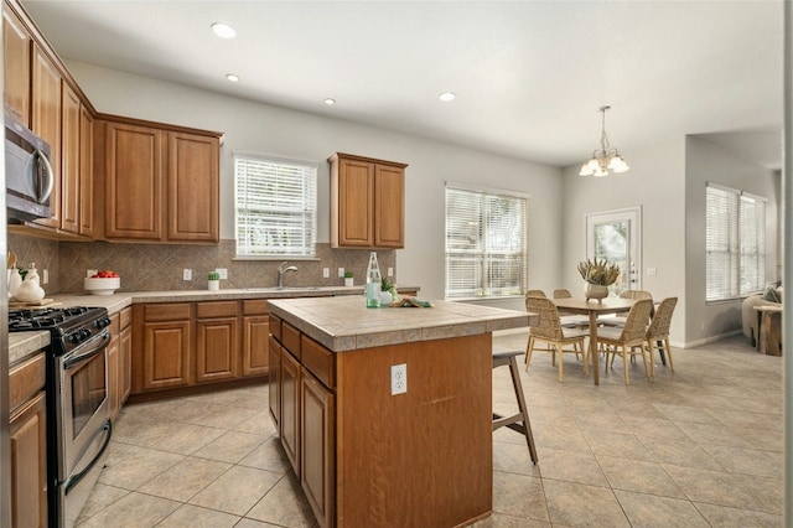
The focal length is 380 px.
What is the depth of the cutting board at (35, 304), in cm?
236.5
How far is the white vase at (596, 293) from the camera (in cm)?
427.3
